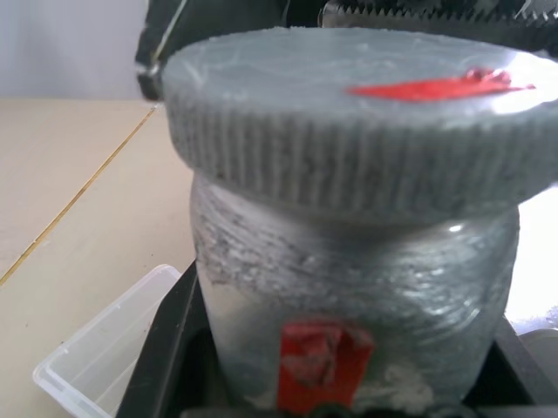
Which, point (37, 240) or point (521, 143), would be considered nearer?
point (521, 143)

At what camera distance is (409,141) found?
0.045m

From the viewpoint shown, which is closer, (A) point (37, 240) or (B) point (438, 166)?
(B) point (438, 166)

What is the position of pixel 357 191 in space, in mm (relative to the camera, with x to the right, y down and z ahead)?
(11, -3, 49)

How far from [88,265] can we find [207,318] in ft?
0.877

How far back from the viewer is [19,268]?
0.932 feet

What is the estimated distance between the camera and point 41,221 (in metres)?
0.331

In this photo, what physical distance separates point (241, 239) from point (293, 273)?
1.1 centimetres

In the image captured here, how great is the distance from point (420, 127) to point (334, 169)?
12mm

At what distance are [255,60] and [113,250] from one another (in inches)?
11.19

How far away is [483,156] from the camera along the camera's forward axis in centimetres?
4.6

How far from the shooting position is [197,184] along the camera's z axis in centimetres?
6.5

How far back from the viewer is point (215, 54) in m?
0.064

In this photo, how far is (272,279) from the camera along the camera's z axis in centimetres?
5.7

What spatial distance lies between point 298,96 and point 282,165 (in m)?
0.011

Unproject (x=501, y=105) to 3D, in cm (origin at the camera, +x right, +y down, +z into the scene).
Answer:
(3.1, -1.5, 4.8)

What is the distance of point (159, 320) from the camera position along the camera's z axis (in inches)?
2.53

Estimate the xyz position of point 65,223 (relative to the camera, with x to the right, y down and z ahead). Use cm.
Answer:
(-20.7, 1.3, 33.0)

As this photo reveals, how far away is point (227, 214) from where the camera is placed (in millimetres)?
59

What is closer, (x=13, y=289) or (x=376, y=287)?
(x=376, y=287)
